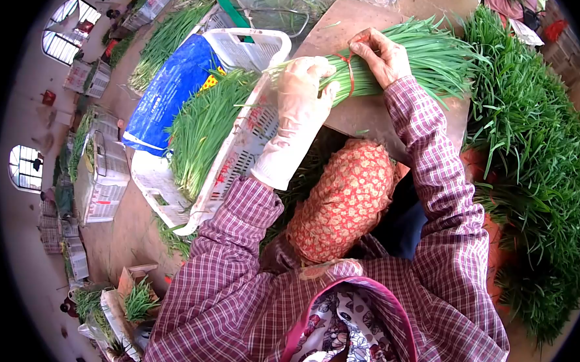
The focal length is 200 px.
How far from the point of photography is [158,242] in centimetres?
99.9

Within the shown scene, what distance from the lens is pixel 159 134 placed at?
2.282ft

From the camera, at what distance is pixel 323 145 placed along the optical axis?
0.670 meters

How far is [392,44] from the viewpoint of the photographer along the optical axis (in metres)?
0.205

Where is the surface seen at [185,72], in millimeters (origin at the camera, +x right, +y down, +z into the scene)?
(-434, -433, 648)

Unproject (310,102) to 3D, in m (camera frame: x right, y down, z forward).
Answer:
(0.026, -0.104, 0.252)

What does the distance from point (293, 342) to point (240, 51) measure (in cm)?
88.4

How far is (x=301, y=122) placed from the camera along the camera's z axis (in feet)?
0.870

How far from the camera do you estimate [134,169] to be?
63.6 centimetres

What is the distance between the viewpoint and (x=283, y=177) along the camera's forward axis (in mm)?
298

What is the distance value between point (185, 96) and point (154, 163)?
1.026 feet

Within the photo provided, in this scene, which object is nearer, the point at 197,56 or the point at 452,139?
the point at 452,139

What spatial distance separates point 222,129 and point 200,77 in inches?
12.12

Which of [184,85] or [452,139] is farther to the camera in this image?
[184,85]

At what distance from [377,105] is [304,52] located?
22.0 centimetres

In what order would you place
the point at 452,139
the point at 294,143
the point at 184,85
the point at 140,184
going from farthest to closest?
1. the point at 184,85
2. the point at 140,184
3. the point at 452,139
4. the point at 294,143

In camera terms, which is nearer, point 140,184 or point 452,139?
point 452,139

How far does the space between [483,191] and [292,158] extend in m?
0.752

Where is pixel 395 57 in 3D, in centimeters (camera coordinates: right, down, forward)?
(14.3, -17.2, 21.2)

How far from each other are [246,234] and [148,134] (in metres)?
0.673

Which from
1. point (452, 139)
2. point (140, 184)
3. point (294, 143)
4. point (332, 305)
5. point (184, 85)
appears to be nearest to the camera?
point (332, 305)

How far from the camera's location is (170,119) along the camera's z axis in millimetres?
703

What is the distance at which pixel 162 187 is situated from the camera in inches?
26.67
